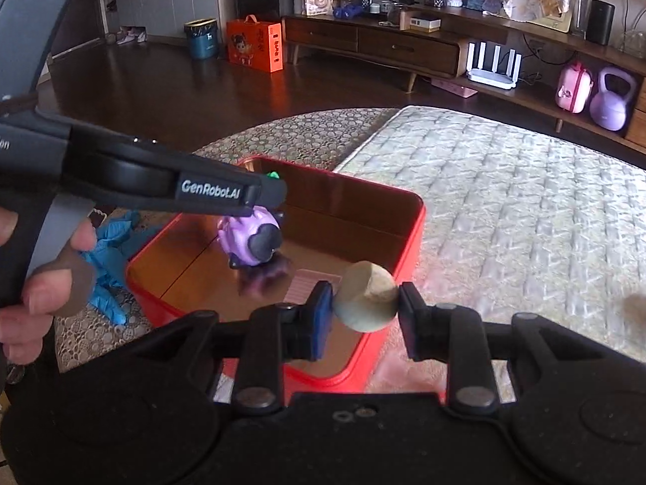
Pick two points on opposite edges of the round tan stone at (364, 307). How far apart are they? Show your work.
Actual size ≈ 2.5 cm
Edge pixels: (362, 332), (370, 262)
Size in pixels = √((370 − 362)² + (332 − 262)²) = 70 px
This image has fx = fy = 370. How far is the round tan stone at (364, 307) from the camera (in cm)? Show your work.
Distance from the camera = focal length × actual size ÷ size in pixels = 370 × 2.5 ÷ 70 = 13.2 cm
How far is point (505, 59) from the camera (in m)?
1.633
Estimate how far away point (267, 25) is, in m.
1.975
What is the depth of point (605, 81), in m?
1.304
